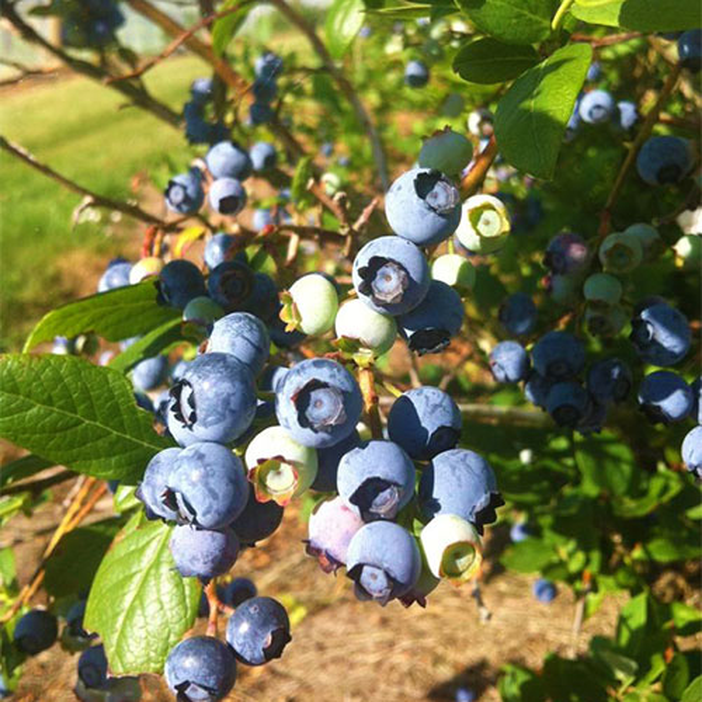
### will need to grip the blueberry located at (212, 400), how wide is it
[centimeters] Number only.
1.6

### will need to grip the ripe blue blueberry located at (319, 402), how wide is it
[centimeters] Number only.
1.4

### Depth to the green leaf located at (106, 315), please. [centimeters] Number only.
25.0

